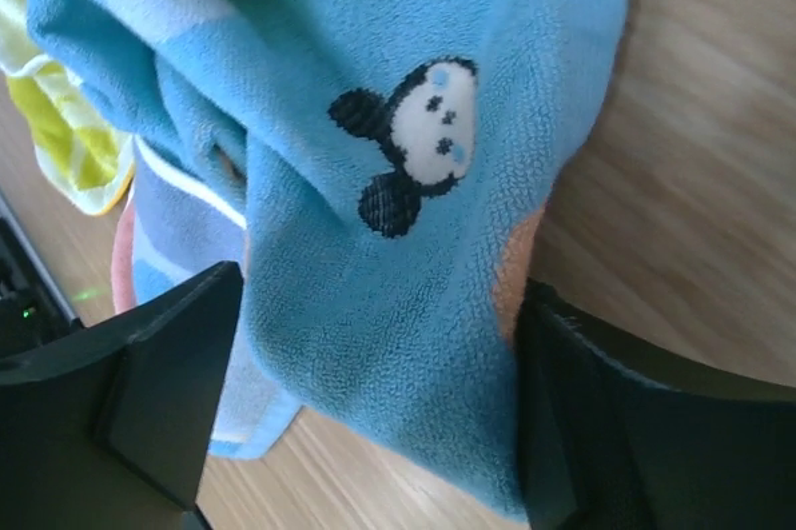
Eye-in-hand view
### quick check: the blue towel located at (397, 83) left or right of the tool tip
It's right for the blue towel located at (397, 83).

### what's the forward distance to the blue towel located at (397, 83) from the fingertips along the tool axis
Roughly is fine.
Close to 4 cm.

